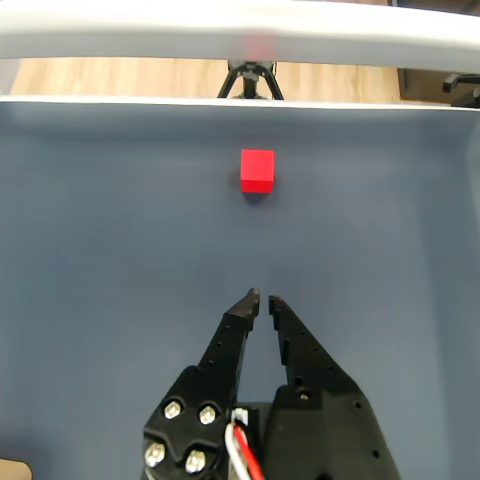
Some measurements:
Q1. I'm curious how wide the cube is. (in cm) Leave out the unit.
A1. 3.1

Q2. Estimate the camera's range to the cube. (in cm) Leave out the unit.
A2. 22.1

